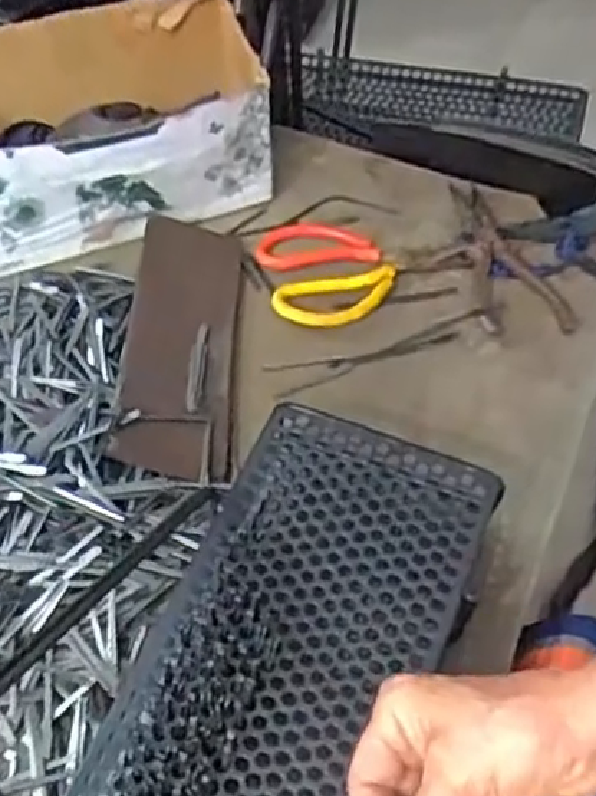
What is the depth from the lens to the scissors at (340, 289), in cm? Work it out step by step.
Edge pixels: (259, 265), (399, 265)
Physical size parallel to the image plane ≈ 11.8 cm
Apparent size = 399 − 259 = 140 px
Focal length ≈ 850 px
Distance = focal length × physical size / apparent size = 850 × 11.8 / 140 = 71.6 cm
